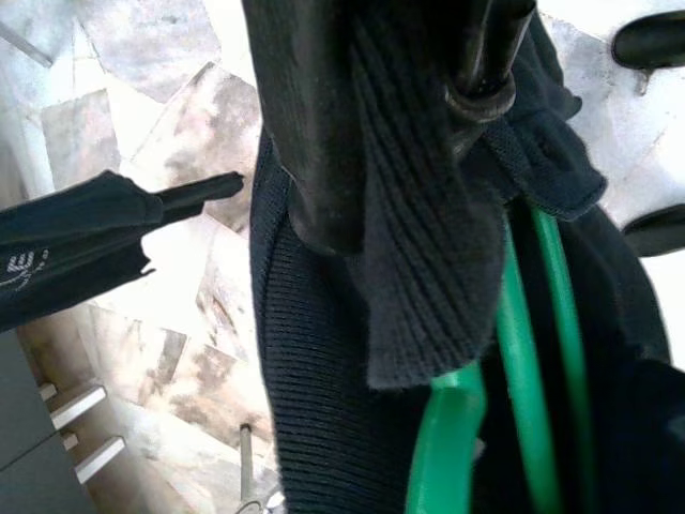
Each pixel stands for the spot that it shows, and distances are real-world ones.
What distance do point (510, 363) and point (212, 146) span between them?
3.076ft

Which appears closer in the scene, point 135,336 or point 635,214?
point 635,214

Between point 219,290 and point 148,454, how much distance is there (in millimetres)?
706

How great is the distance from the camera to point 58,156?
43.89 inches

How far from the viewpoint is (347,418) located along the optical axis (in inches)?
3.13

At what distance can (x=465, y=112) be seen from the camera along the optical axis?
2.72 inches

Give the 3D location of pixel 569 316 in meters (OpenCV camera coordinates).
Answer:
(0.057, 0.013, 0.104)

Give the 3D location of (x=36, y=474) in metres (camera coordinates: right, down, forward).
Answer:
(-0.750, 0.522, 1.044)

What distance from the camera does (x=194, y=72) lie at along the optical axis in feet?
2.925

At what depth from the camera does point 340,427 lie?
0.257 feet

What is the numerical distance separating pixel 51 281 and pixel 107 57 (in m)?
0.596

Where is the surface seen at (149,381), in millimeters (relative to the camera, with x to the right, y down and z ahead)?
(-555, 343, 1230)

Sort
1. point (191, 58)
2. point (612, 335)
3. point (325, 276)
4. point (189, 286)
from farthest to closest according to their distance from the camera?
point (189, 286) > point (191, 58) > point (612, 335) > point (325, 276)

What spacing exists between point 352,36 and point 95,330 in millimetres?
1407

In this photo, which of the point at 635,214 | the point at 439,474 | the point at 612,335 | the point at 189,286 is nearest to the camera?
the point at 439,474

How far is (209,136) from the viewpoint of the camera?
92.3 cm

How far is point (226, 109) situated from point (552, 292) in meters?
0.899

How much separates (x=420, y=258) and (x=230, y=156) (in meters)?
0.913

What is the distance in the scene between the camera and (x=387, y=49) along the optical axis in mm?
66

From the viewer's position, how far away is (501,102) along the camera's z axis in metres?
0.068

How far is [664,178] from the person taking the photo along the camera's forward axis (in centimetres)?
63.7

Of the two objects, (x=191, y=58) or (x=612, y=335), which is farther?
(x=191, y=58)
